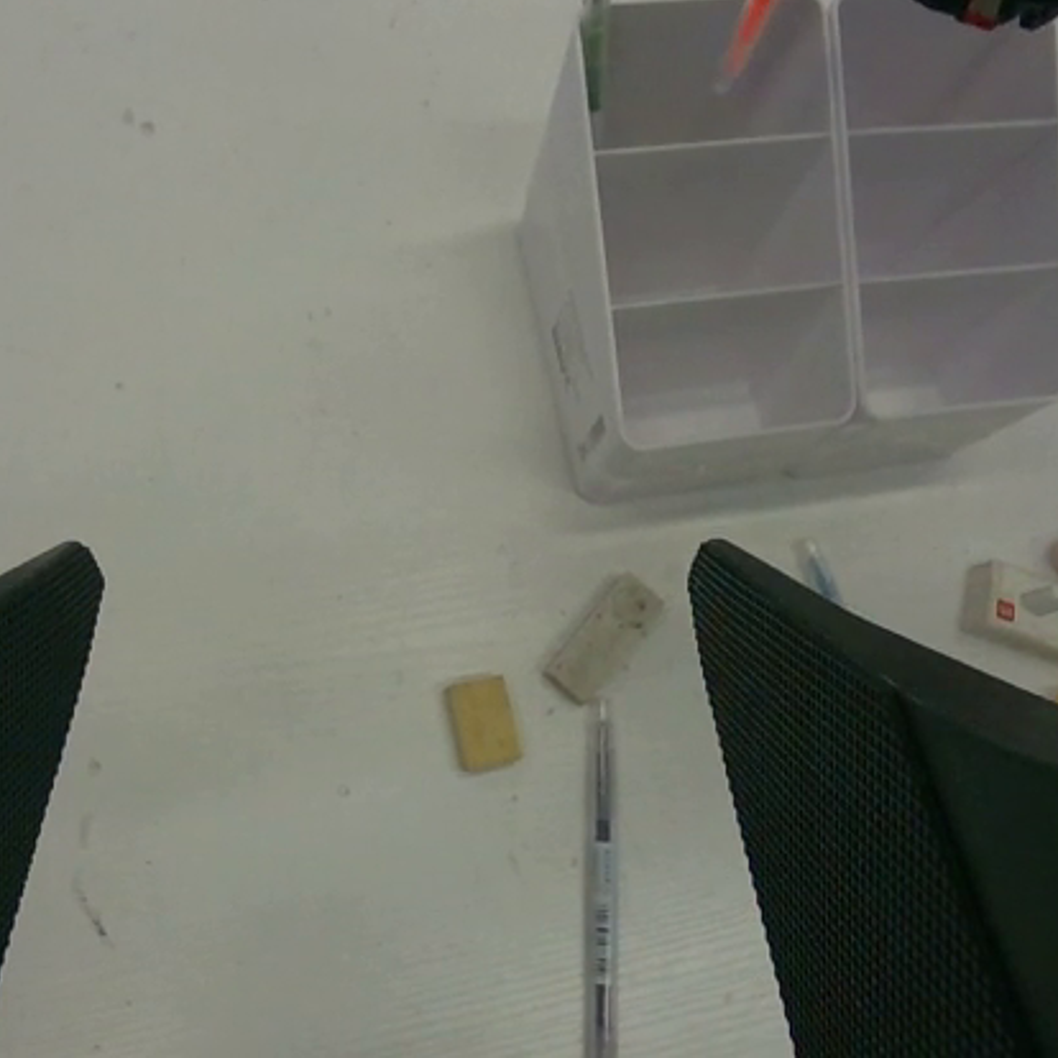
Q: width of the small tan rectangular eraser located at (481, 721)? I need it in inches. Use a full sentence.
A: The small tan rectangular eraser located at (481, 721) measures 1.0 in across.
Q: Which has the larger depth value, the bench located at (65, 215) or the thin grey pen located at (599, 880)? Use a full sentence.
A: Of the bench located at (65, 215) and the thin grey pen located at (599, 880), the more distant from the viewpoint is the bench.
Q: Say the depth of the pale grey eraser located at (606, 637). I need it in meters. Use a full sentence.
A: Looking through the camera, the pale grey eraser located at (606, 637) is about 0.396 m away.
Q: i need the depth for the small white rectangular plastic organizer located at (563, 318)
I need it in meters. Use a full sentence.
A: Measured from the camera, the small white rectangular plastic organizer located at (563, 318) is 0.409 m away.
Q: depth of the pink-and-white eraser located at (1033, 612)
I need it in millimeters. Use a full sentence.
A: The pink-and-white eraser located at (1033, 612) sits 412 mm from the camera.
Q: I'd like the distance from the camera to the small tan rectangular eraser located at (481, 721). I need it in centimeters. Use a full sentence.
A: Measured from the camera, the small tan rectangular eraser located at (481, 721) is 37.8 cm away.
